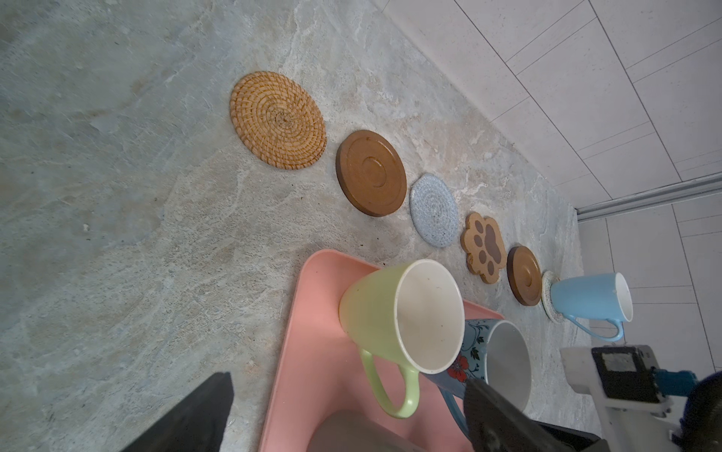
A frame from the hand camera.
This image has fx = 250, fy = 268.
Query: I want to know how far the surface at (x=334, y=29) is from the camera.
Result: about 36.2 cm
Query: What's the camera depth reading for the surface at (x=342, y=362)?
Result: about 26.6 cm
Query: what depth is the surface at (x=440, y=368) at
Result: about 19.7 cm
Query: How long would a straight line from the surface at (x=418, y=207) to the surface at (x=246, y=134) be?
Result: about 24.4 cm
